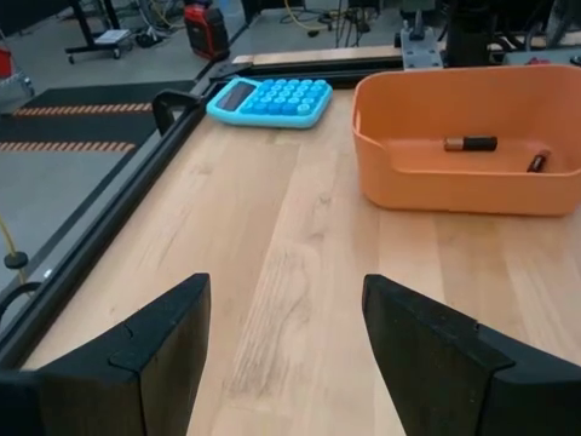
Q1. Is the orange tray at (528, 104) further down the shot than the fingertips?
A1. No.

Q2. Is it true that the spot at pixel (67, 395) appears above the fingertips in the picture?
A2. No.

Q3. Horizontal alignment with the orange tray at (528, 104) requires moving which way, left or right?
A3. My answer: right.

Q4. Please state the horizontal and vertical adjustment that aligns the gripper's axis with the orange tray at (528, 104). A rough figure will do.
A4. Move the gripper 25 cm right and 3 cm up.

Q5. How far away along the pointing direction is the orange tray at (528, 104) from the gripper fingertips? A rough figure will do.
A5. 30 cm or so.

